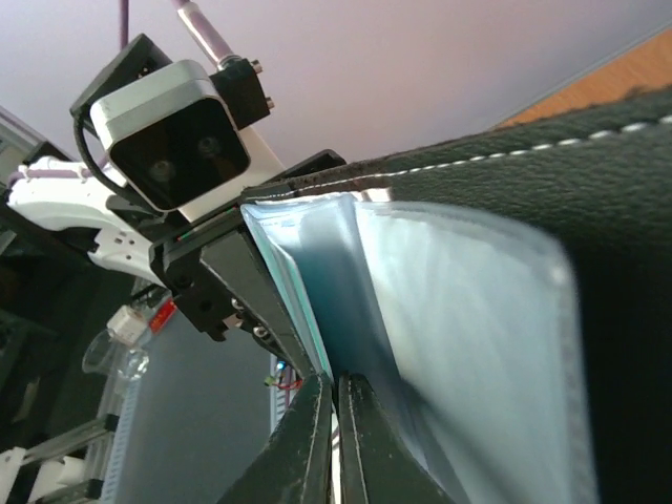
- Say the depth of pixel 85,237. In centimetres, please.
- 46.3 centimetres
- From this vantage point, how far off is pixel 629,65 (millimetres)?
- 576 millimetres
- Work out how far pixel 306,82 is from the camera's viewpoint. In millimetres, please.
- 643 millimetres
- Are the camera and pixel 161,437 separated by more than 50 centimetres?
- yes
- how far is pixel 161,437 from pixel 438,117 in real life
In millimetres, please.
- 727 millimetres
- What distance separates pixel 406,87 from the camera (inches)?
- 26.2 inches
